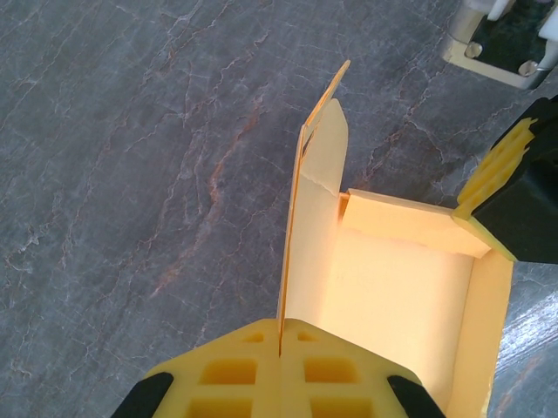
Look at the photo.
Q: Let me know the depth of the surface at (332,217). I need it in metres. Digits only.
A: 0.231
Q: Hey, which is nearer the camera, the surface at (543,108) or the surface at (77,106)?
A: surface at (543,108)
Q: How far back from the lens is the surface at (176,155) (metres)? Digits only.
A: 0.276
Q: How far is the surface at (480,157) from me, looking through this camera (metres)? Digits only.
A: 0.246
